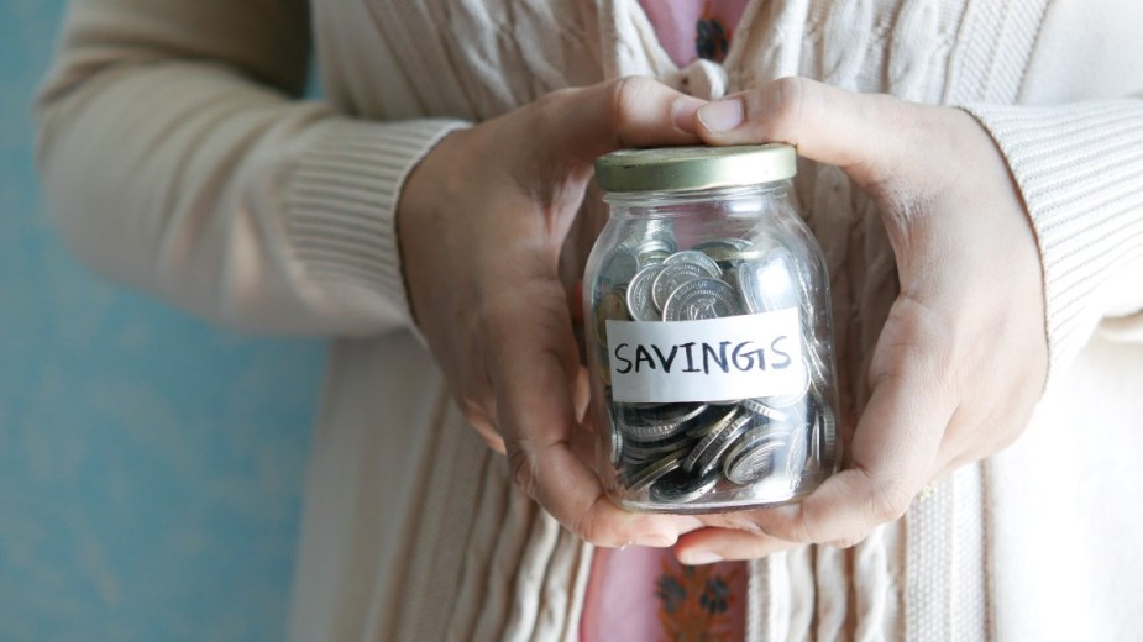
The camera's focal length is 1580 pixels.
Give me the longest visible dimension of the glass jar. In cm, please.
roughly 10.2 cm

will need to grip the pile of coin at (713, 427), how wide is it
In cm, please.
roughly 6.3 cm

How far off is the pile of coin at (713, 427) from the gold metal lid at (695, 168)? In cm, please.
roughly 7.1 cm

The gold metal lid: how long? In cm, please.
roughly 5.5 cm

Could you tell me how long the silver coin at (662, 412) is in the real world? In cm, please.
roughly 2.3 cm

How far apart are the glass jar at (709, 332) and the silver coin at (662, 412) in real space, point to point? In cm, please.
roughly 2.7 cm

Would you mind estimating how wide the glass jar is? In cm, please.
roughly 6.7 cm

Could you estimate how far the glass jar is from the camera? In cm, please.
roughly 43.0 cm

